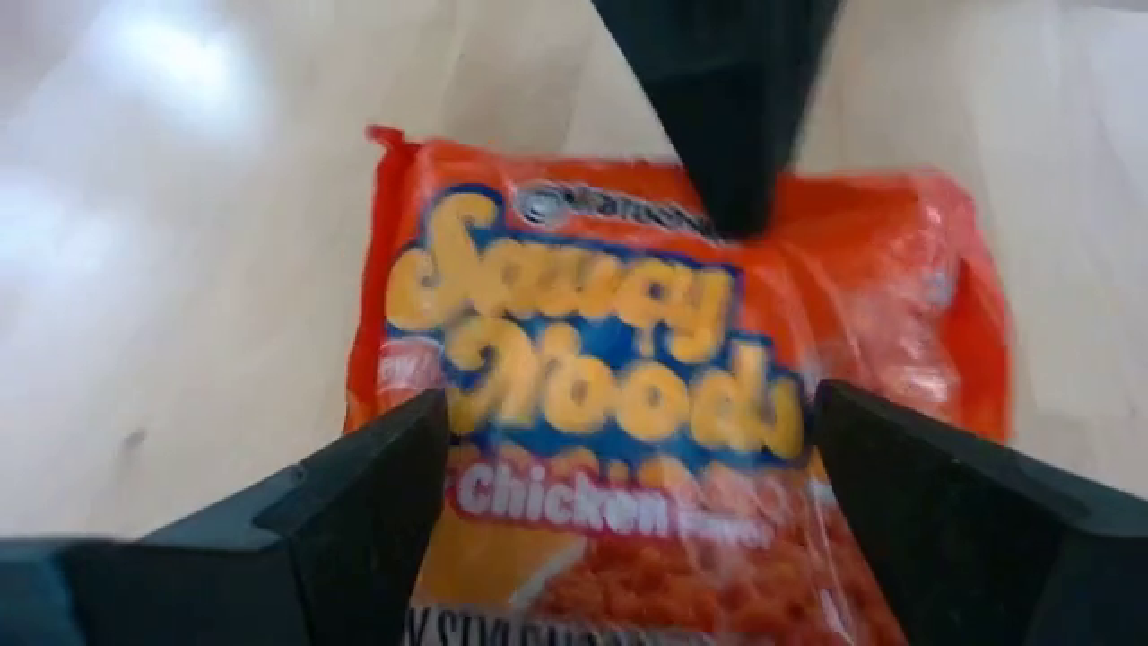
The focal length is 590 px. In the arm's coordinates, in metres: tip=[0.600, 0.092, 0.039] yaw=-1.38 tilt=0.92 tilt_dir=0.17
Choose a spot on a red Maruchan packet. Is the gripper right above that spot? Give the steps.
Red Maruchan packet: pixel (628, 340)
Where the gripper would land: (628, 423)
Gap right in the picture: about 0.000 m
Gap up in the picture: about 0.014 m
Picture right, in the arm's axes = (cos(yaw), sin(yaw)) = (cos(-1.38), sin(-1.38)) = (0.190, -0.982)
Picture up, in the arm's axes = (-sin(yaw), cos(yaw)) = (0.982, 0.190)
Move = gap right * picture right + gap up * picture up = 0.000 * (0.190, -0.982) + 0.014 * (0.982, 0.190) = (0.014, 0.003) m
New position = tip + move = (0.600, 0.092) + (0.014, 0.003) = (0.614, 0.095) m
Length of the move = sqrt(0.014^2 + 0.003^2) = 0.014 m
Lined up (within 0.02 m)? 0.014 < 0.02, so yes
